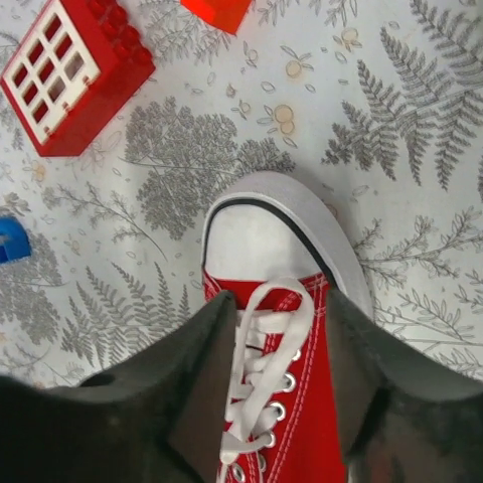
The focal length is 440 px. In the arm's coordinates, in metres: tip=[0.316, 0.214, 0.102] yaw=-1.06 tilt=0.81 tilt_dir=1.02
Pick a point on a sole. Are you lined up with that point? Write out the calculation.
Sole: pixel (270, 190)
Going straight down, the gripper lands at: (352, 256)
Error right in the image ≈ -0.035 m
Error up in the image ≈ 0.033 m
Image right, in the arm's axes = (cos(yaw), sin(yaw)) = (cos(-1.06), sin(-1.06)) = (0.489, -0.872)
Image up, in the arm's axes = (-sin(yaw), cos(yaw)) = (0.872, 0.489)
Move = error right × image right + error up × image up = -0.035 × (0.489, -0.872) + 0.033 × (0.872, 0.489) = (0.012, 0.047) m
Goal = tip + move = (0.316, 0.214) + (0.012, 0.047) = (0.328, 0.261) m
Distance to move = √(0.012² + 0.047²) = 0.049 m
Lined up (within 0.02 m)? 0.049 ≥ 0.02, so no
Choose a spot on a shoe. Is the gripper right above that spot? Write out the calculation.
Shoe: pixel (279, 254)
Going straight down, the gripper lands at: (352, 256)
Error right in the image ≈ -0.029 m
Error up in the image ≈ 0.003 m
Image right, in the arm's axes = (cos(yaw), sin(yaw)) = (cos(-1.06), sin(-1.06)) = (0.489, -0.872)
Image up, in the arm's axes = (-sin(yaw), cos(yaw)) = (0.872, 0.489)
Move = error right × image right + error up × image up = -0.029 × (0.489, -0.872) + 0.003 × (0.872, 0.489) = (-0.012, 0.027) m
Goal = tip + move = (0.316, 0.214) + (-0.012, 0.027) = (0.304, 0.241) m
Distance to move = √((-0.012)² + 0.027²) = 0.030 m
Lined up (within 0.02 m)? 0.030 ≥ 0.02, so no
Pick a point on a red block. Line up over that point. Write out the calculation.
Red block: pixel (81, 64)
Going straight down, the gripper lands at: (352, 256)
Error right in the image ≈ -0.166 m
Error up in the image ≈ 0.105 m
Image right, in the arm's axes = (cos(yaw), sin(yaw)) = (cos(-1.06), sin(-1.06)) = (0.489, -0.872)
Image up, in the arm's axes = (-sin(yaw), cos(yaw)) = (0.872, 0.489)
Move = error right × image right + error up × image up = -0.166 × (0.489, -0.872) + 0.105 × (0.872, 0.489) = (0.010, 0.196) m
Goal = tip + move = (0.316, 0.214) + (0.010, 0.196) = (0.326, 0.410) m
Distance to move = √(0.010² + 0.196²) = 0.196 m
Lined up before moving (within 0.02 m)? 0.196 ≥ 0.02, so no
